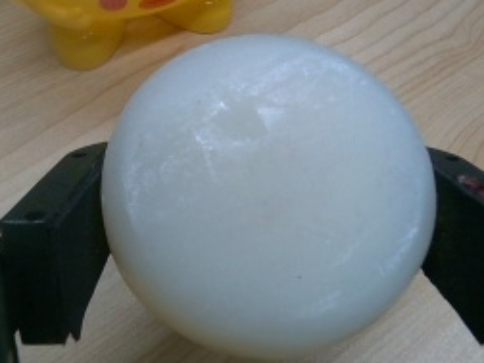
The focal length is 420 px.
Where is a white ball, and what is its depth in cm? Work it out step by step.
Pixel: (269, 185)
Edge pixels: (102, 195), (435, 195)
Size in the image = 435 - 102 = 333 px
True size: about 5.7 cm
Depth = focal length * true size / size in the image = 420 * 5.7 / 333 = 7.2 cm
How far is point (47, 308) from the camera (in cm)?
6.8
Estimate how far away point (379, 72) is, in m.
0.200
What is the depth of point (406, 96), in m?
0.194
